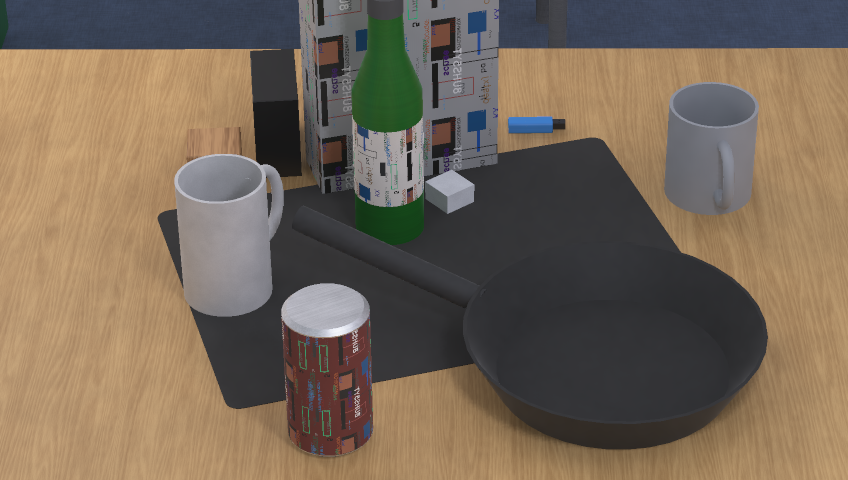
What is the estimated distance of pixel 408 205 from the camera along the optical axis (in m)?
1.95

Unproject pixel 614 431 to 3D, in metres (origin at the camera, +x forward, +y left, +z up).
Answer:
(1.708, -0.143, -0.144)

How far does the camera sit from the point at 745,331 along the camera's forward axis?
1813mm

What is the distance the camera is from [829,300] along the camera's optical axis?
1.90 metres

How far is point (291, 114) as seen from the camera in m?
2.02

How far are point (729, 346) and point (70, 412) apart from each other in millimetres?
527

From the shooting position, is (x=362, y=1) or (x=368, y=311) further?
(x=362, y=1)

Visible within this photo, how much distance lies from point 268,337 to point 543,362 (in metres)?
0.23

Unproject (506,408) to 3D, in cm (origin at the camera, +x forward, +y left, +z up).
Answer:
(178.3, -6.5, -13.2)

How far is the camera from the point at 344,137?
200.7 centimetres

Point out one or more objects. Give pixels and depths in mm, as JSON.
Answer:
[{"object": "can", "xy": [328, 369], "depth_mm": 1683}, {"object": "bottle", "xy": [388, 132], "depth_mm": 1902}]

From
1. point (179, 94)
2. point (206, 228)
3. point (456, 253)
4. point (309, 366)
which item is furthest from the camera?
point (179, 94)

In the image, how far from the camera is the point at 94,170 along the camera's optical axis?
6.795 ft

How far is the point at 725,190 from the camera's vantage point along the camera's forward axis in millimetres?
1945

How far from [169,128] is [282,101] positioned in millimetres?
164

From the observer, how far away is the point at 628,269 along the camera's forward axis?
6.195 feet

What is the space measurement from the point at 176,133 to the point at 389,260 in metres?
0.36

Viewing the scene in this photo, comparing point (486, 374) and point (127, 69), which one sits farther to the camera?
point (127, 69)
